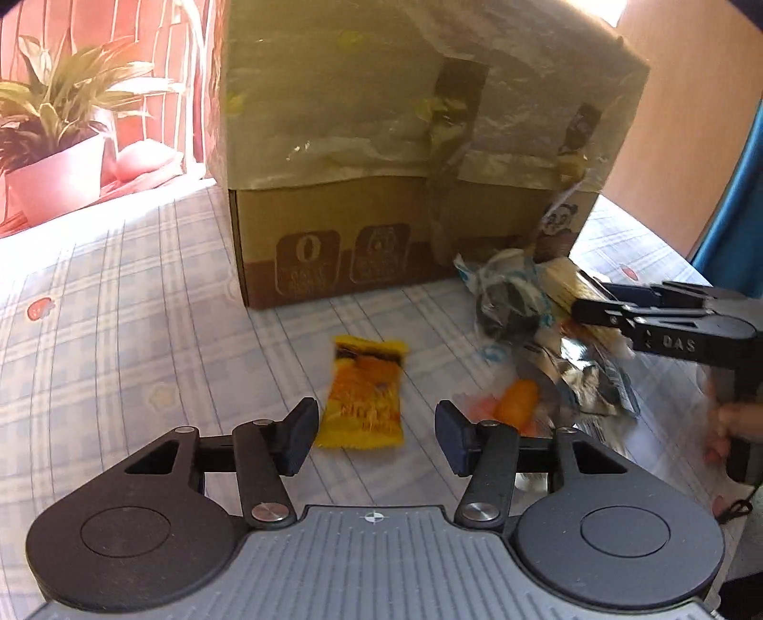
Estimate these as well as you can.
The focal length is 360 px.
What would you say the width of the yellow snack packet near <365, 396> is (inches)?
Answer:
1.4 in
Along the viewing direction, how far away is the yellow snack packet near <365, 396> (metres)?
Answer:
0.175 m
